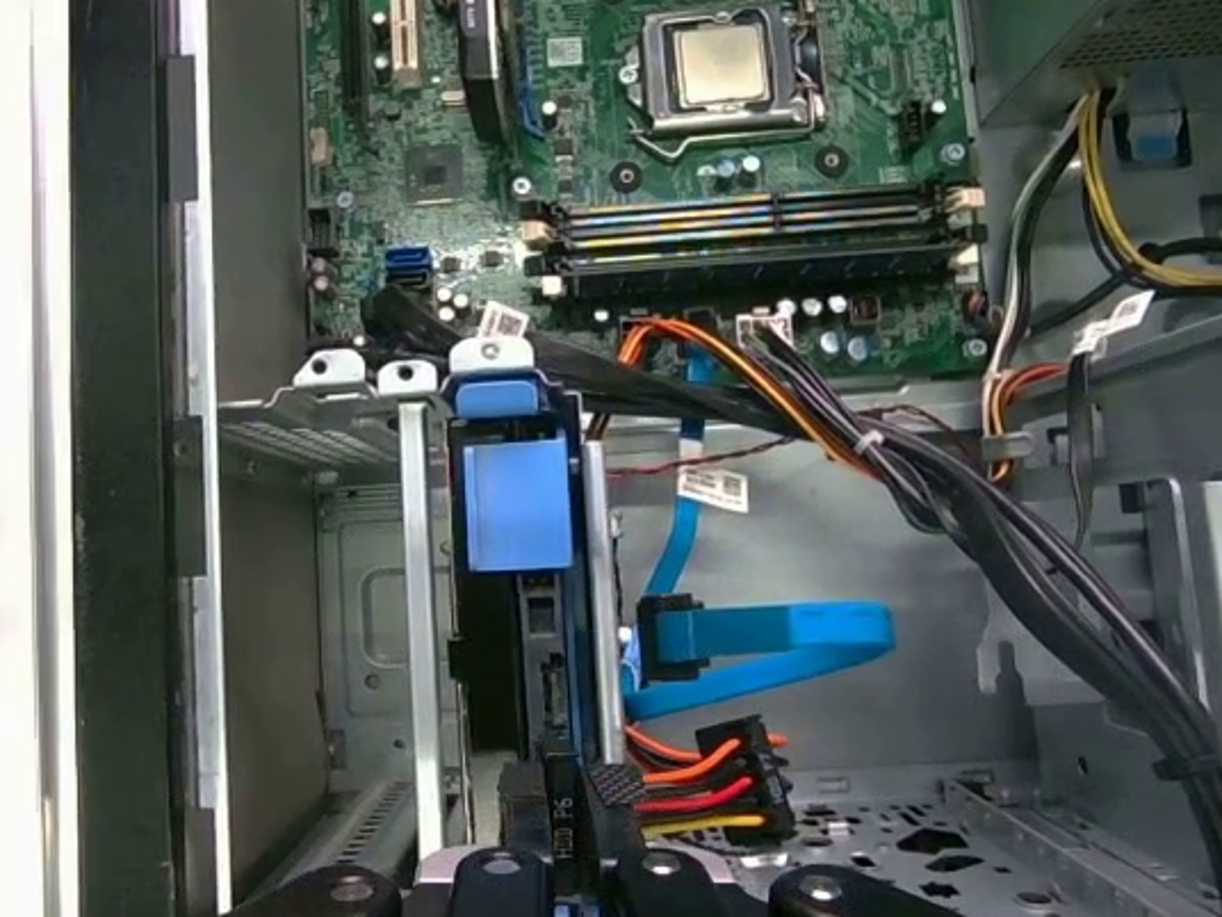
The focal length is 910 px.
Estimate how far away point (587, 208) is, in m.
0.332
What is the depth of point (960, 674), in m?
0.328
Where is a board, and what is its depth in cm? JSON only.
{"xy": [400, 179], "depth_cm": 34.1}
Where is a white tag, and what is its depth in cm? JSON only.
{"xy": [712, 487], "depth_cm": 28.3}
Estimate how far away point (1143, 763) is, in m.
0.256
